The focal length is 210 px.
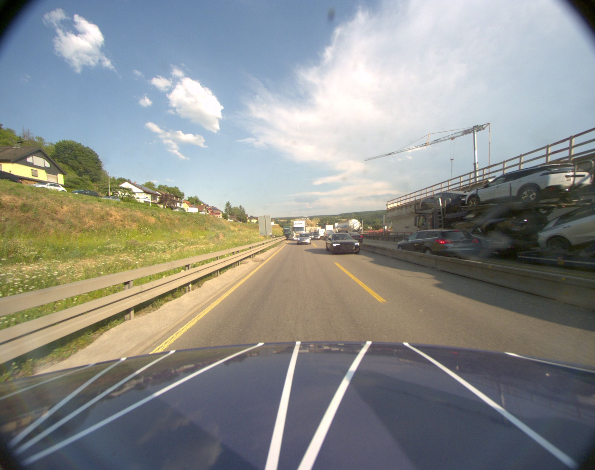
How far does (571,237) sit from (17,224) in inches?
1033

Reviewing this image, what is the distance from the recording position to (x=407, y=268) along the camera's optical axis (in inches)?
346

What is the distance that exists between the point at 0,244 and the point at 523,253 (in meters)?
25.7

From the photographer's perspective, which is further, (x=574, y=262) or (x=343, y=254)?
(x=343, y=254)

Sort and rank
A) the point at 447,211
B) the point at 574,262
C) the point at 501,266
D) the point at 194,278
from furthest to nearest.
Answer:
1. the point at 447,211
2. the point at 501,266
3. the point at 574,262
4. the point at 194,278

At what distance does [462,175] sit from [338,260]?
1676 centimetres

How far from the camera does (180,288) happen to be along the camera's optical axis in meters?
4.78

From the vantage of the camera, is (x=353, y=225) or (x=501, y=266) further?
(x=353, y=225)

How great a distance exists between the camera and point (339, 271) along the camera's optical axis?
8.62 metres

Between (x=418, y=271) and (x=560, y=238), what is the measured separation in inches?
185

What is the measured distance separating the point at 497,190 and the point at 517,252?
293 cm

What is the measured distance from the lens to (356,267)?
31.1 ft

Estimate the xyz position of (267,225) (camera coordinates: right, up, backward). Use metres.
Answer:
(-3.24, 1.17, -21.50)

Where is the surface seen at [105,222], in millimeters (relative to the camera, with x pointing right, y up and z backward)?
(-20825, 1604, -22477)

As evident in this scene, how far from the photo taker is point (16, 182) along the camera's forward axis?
76.7 feet

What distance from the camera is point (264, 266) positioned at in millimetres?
10730

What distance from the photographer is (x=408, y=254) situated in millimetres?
9739

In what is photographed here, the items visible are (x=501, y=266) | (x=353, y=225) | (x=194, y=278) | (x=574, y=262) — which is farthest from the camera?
(x=353, y=225)

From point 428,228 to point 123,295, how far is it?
1609cm

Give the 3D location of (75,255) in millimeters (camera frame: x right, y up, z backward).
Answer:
(-13218, -1041, -12351)

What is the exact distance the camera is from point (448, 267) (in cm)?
700

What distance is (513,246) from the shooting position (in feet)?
28.3
